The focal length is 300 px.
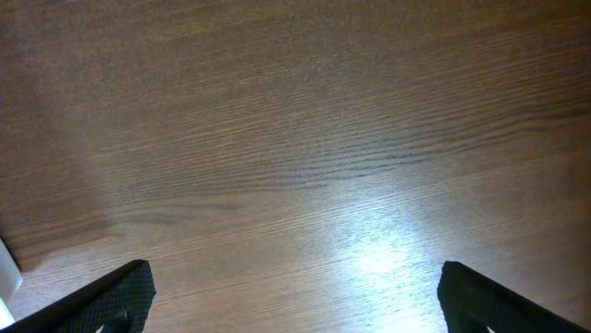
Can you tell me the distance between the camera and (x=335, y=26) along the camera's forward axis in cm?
21.1

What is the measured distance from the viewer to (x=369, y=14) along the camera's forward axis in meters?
0.210

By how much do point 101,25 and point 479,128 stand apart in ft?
0.958

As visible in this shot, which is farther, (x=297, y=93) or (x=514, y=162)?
(x=514, y=162)

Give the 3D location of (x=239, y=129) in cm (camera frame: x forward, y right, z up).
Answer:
(22.8, -4.0, 2.7)

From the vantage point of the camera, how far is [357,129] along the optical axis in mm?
236

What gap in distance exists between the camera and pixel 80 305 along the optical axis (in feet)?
0.213

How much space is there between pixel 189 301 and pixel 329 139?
0.194m

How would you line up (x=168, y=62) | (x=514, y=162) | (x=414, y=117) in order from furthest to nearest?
(x=514, y=162) → (x=414, y=117) → (x=168, y=62)

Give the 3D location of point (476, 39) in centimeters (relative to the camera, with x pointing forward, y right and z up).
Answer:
(22.2, 13.8, 9.4)

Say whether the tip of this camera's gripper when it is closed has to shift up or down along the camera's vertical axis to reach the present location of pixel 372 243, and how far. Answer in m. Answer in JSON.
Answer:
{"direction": "down", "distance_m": 0.036}

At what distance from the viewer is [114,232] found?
0.805 ft

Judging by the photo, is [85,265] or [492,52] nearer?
[492,52]

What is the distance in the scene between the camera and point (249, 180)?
0.241 meters

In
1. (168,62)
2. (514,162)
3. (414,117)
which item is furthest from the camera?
(514,162)

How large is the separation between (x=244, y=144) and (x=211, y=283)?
0.435 ft

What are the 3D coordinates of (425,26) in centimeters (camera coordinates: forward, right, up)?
(21.6, 9.6, 10.1)

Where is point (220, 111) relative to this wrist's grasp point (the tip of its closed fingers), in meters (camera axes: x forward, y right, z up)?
(0.127, -0.054, 0.075)

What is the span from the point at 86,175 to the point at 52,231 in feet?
0.197

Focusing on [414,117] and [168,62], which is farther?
[414,117]

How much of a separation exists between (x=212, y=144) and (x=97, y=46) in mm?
100

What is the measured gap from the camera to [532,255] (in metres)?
0.291

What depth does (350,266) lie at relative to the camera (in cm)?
27.6

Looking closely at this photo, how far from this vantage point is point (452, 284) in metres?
0.087

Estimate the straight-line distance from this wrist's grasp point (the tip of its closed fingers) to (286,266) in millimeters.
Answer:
185

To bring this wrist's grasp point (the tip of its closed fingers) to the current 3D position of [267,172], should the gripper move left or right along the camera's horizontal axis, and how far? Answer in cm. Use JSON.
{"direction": "left", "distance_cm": 2.0}

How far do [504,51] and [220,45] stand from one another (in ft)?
0.700
